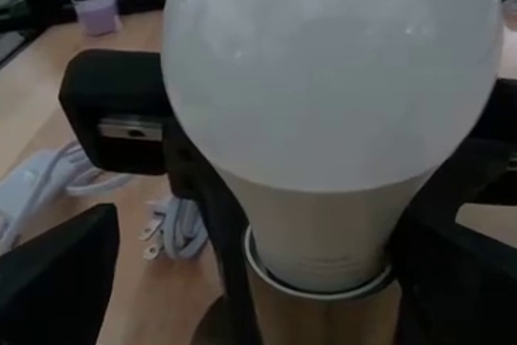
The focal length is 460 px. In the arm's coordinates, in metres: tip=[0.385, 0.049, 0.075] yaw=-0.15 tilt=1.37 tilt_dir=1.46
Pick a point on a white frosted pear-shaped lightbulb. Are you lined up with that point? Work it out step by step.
White frosted pear-shaped lightbulb: at (333, 19)
Going straight down, the gripper lands at: (255, 224)
Offset right in the image: about 0.017 m
Offset up in the image: about -0.018 m (measured in the arm's xy plane; from this camera angle, the point appears above the landing spot)
Image right, in the arm's axes = (cos(yaw), sin(yaw)) = (cos(-0.15), sin(-0.15)) = (0.989, -0.149)
Image up, in the arm's axes = (-sin(yaw), cos(yaw)) = (0.149, 0.989)
Move = offset right * image right + offset up * image up = 0.017 * (0.989, -0.149) + (-0.018) * (0.149, 0.989) = (0.014, -0.020) m
Target = tip + move = (0.385, 0.049) + (0.014, -0.020) = (0.399, 0.029) m
Length of the move = sqrt(0.014^2 + (-0.020)^2) = 0.024 m
Lined up (within 0.02 m)? 0.024 >= 0.02, so no
